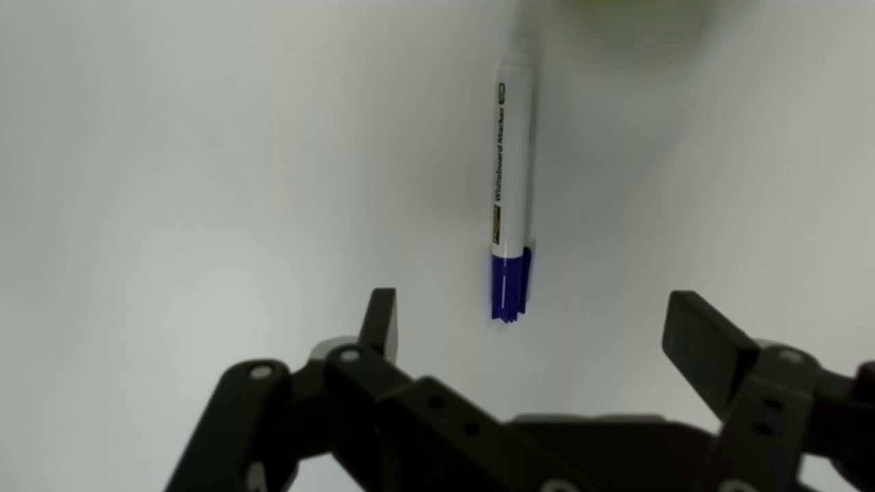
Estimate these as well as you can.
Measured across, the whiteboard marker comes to 1.6 centimeters.
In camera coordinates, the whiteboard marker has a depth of 23.2 centimeters.
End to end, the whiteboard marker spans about 14.0 centimeters.
